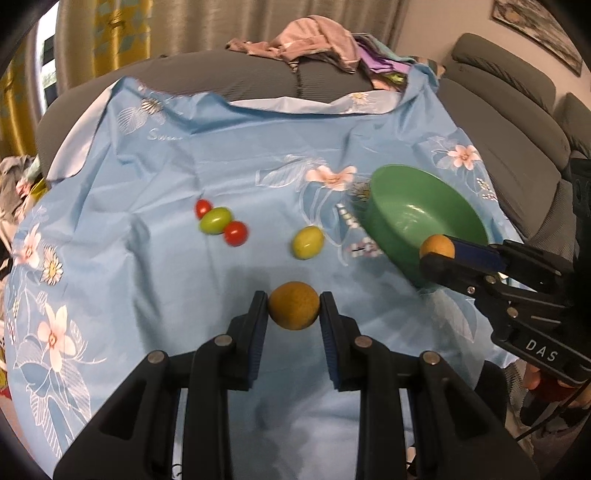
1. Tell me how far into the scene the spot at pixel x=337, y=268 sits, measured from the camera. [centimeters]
around 27.7 cm
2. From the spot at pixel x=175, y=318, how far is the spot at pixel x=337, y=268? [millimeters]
around 198 mm
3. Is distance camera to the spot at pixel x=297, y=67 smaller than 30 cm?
no
